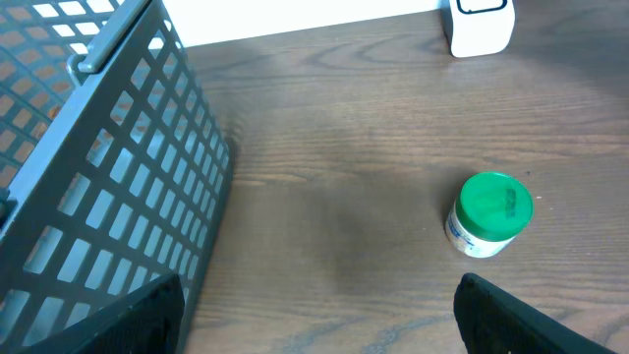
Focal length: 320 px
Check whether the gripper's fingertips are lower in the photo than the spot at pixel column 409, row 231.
yes
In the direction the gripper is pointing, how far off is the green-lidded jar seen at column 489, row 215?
~18 cm
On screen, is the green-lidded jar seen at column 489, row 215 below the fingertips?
no
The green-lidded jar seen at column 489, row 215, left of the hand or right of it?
right
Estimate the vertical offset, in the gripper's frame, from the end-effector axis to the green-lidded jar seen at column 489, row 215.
down by 9 cm
